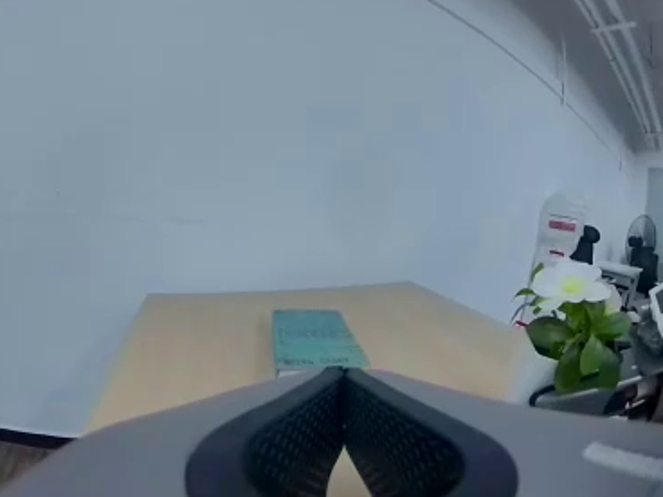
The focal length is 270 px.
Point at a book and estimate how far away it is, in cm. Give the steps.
Position in the image: (308, 337)
Edges: (273, 343), (354, 336)
Apparent size = sqrt((354 - 273)^2 + (343 - 336)^2) = 81 px
Real size: about 16.6 cm
Depth = focal length * real size / apparent size = 270 * 16.6 / 81 = 55.3 cm
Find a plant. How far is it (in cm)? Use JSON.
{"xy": [581, 323], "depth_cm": 18.2}
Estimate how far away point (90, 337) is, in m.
0.710
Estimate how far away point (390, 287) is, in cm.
104.9
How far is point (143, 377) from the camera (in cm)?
38.3
